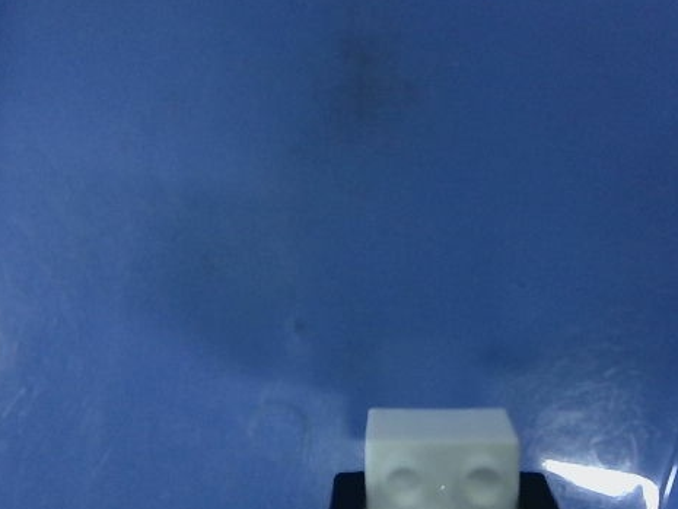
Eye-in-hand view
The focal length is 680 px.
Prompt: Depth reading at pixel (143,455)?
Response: Approx. 200 mm.

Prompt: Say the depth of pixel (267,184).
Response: Approx. 187 mm.

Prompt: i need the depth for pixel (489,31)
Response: Approx. 175 mm.

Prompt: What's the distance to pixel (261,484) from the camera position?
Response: Approx. 196 mm.

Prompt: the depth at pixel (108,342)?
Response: Approx. 197 mm.

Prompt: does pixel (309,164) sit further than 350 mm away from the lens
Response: No.

